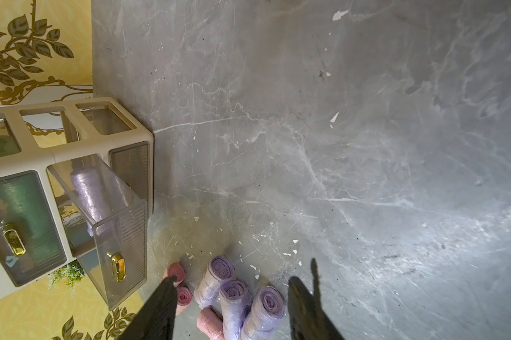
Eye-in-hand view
<question>How far must you still advance to be level with the lilac roll located at (261, 322)? A rough figure will do. Answer in a sentence.</question>
<answer>Only counting the approach direction, the lilac roll located at (261, 322) is forward of the fingertip plane by 9 cm.</answer>
<question>Checking alignment with the gold handle located at (11, 238): does the arm go left or right? Answer in a sentence.</question>
<answer>In the photo, the gold handle located at (11, 238) is found to the left of the gripper.</answer>
<question>To point the jaws dead-on at the lilac roll located at (261, 322), how much should they move horizontally and vertically in the gripper frame? A rough figure will do. Answer in a sentence.</question>
<answer>Getting the TCP in line with the lilac roll located at (261, 322) takes 4 cm right and 19 cm down.</answer>
<question>gripper pushed 7 cm where it points... still short of the gold handle located at (11, 238)?</question>
<answer>Yes</answer>
